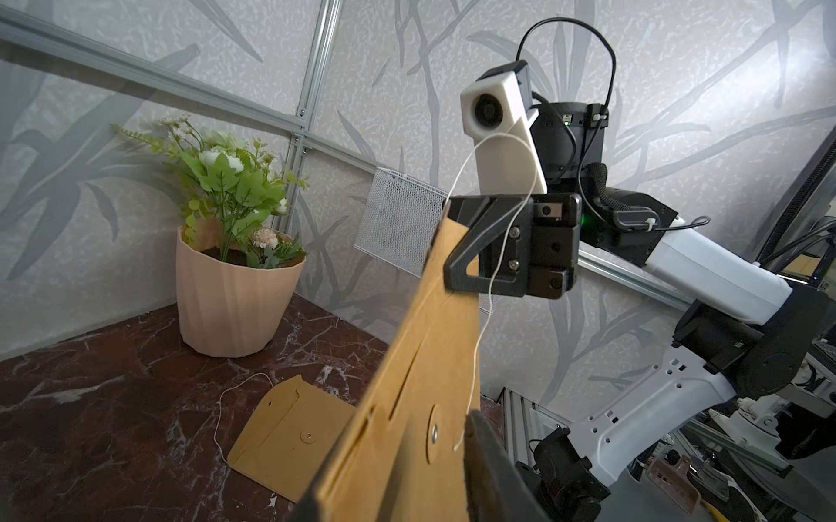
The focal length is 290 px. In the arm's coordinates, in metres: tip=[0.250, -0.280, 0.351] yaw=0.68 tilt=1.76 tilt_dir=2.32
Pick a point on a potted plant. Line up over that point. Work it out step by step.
Potted plant: pixel (245, 269)
Going straight down, the gripper lands at: (404, 455)
Offset right in the picture ≈ -0.226 m
Offset up in the picture ≈ 0.346 m
Picture right, in the arm's axes = (cos(yaw), sin(yaw)) = (cos(0.68), sin(0.68)) = (0.778, 0.629)
Picture up, in the arm's axes = (-sin(yaw), cos(yaw)) = (-0.629, 0.778)
Move = offset right · picture right + offset up · picture up = -0.226 · (0.778, 0.629) + 0.346 · (-0.629, 0.778) = (-0.393, 0.127) m
Target = tip + move = (0.250, -0.280) + (-0.393, 0.127) = (-0.143, -0.153) m
Length of the move = √((-0.393)² + 0.127²) = 0.413 m
Lined up to begin with (within 0.02 m)? 0.413 ≥ 0.02, so no
